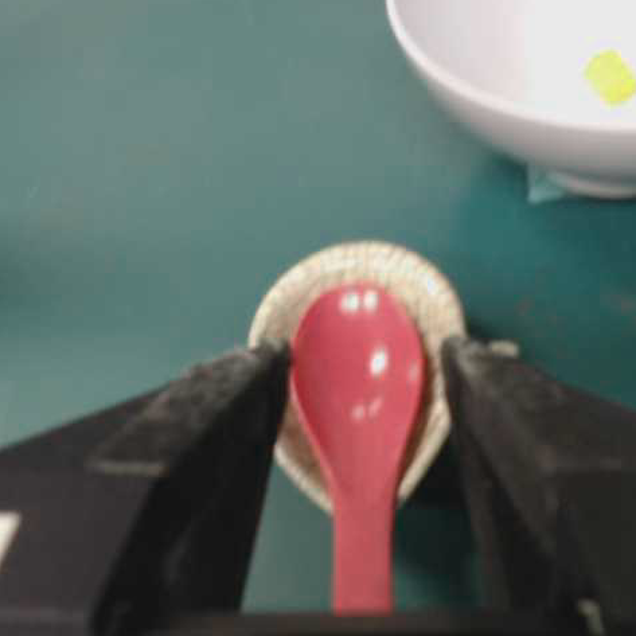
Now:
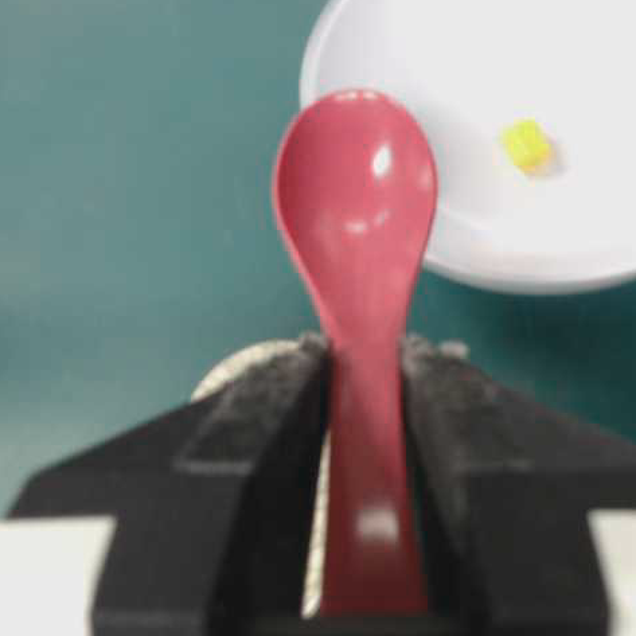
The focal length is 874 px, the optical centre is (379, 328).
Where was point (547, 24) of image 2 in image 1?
out of view
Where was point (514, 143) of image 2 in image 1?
[599, 66]
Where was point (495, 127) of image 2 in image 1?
[577, 63]
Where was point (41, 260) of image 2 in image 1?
[105, 205]
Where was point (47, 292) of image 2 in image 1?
[110, 232]
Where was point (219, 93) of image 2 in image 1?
[292, 63]
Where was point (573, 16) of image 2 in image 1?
out of view
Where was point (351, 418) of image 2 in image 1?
moved
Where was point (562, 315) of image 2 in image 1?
out of view
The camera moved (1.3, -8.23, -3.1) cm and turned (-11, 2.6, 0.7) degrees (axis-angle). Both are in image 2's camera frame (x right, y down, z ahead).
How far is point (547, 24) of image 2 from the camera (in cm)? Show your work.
Match in image 1: out of view, so can't triangulate
Depth by eye ≈ 34.1 cm
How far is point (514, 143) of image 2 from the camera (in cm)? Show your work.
Match in image 1: (599, 66)
Lens distortion: small
Without the rotation = (599, 66) rotated by (11, -2.6, -0.7) degrees = (569, -129)
Parallax in y = -129 - 143 = -272 px
Pixels from centre = -129 - 328 = -457 px
Depth = (focal length * move down - pixels from centre * move ahead) / parallax = (874 * (-8.23) - (-457) * (-3.1)) / (-272) = (-7193.02 - 1416.7) / (-272) = -8609.72 / (-272) = 31.7 cm
